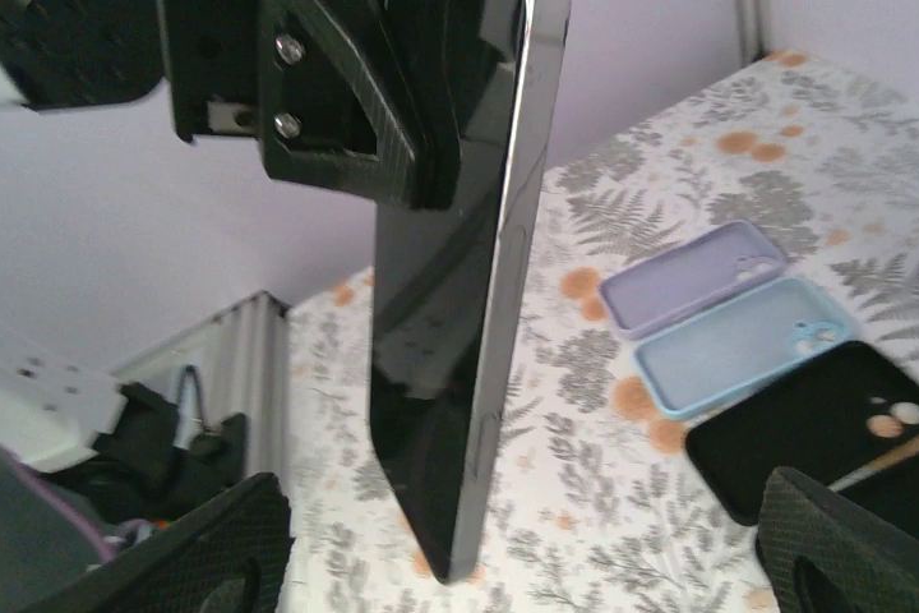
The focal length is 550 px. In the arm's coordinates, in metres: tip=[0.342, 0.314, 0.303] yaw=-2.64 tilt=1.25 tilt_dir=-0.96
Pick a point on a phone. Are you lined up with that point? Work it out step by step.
Phone: at (453, 294)
Where the gripper would land, going straight down: below the image
Error right in the image ~ -0.011 m
Error up in the image ~ 0.040 m
Image right, in the arm's axes = (cos(yaw), sin(yaw)) = (cos(-2.64), sin(-2.64)) = (-0.877, -0.481)
Image up, in the arm's axes = (-sin(yaw), cos(yaw)) = (0.481, -0.877)
Move = error right * image right + error up * image up = -0.011 * (-0.877, -0.481) + 0.040 * (0.481, -0.877) = (0.029, -0.030) m
Target = tip + move = (0.342, 0.314) + (0.029, -0.030) = (0.371, 0.284) m
Length of the move = sqrt(0.029**2 + (-0.030)**2) = 0.042 m
Lined up (within 0.02 m)? 0.042 >= 0.02, so no
